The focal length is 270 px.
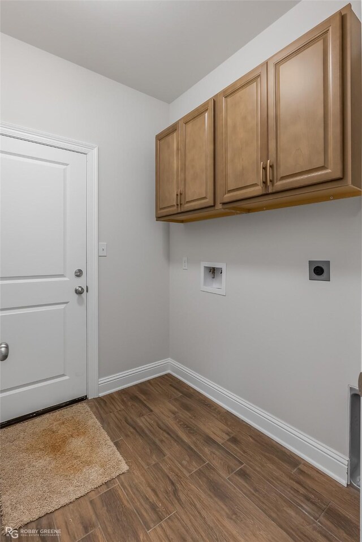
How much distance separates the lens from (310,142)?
4.09 ft

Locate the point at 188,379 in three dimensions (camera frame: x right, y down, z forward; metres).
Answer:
(0.07, 1.01, 2.47)

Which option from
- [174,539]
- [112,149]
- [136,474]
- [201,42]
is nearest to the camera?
[174,539]

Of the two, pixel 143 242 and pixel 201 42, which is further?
pixel 143 242

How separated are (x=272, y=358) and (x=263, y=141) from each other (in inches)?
52.4

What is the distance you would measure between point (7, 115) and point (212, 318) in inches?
82.6

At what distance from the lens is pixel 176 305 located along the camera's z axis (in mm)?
2639

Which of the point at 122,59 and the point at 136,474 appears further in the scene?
the point at 122,59

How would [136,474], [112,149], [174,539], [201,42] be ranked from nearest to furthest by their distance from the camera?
[174,539] → [136,474] → [201,42] → [112,149]

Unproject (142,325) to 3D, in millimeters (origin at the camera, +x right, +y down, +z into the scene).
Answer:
(-368, 519, 2533)

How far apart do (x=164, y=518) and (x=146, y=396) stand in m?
1.07

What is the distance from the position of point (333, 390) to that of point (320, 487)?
49cm

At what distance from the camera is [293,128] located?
51.6 inches

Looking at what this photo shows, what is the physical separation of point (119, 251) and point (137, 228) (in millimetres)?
283

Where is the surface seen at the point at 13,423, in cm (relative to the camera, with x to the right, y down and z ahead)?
(-119, 108, 188)

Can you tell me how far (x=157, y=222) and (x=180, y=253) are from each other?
378 mm

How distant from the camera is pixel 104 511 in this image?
1242 mm

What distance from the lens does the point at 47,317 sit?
2021mm

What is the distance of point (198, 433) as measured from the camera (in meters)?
1.79

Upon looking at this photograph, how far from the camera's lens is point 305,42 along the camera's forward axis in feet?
4.12

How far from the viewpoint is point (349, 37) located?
1.13 m

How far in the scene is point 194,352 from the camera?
7.95 feet

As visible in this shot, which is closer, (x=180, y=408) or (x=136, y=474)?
(x=136, y=474)
